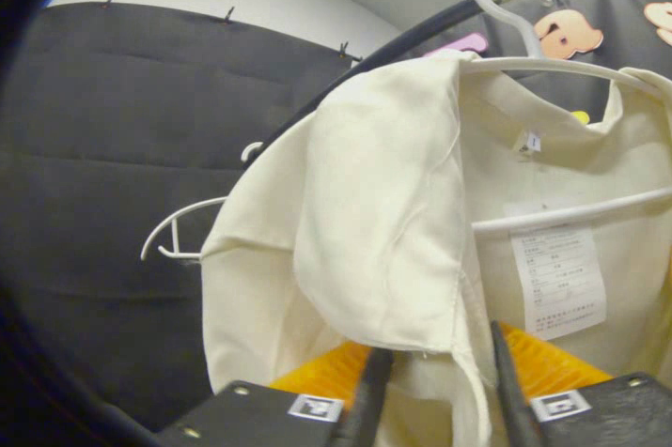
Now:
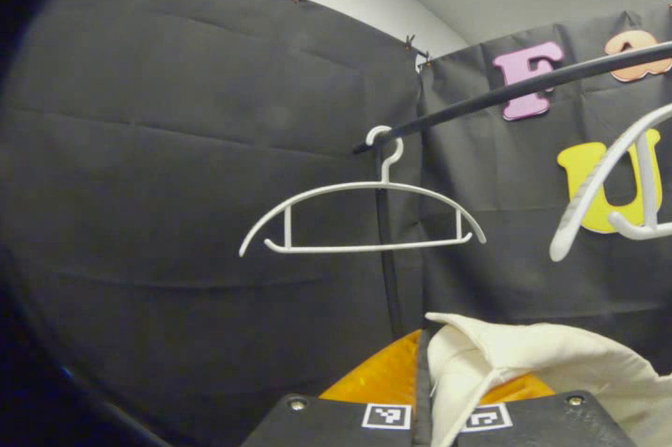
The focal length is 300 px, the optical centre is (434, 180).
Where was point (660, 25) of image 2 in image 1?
[590, 2]
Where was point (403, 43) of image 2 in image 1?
[337, 52]
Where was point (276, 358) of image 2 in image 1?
hidden
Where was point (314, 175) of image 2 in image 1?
hidden
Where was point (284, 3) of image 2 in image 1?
[212, 27]
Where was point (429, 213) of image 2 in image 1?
hidden
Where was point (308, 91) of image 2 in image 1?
[235, 111]
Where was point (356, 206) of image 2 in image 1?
hidden
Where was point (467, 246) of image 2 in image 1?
hidden
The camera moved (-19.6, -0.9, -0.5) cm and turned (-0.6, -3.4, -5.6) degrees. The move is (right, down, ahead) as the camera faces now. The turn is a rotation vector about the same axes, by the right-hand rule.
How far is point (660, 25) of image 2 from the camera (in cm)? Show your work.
In image 1: (590, 2)
Lens distortion: too large to triangulate
Depth: about 79.8 cm
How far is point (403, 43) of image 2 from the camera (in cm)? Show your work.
In image 1: (337, 52)
Lens distortion: too large to triangulate
Depth: about 144.1 cm
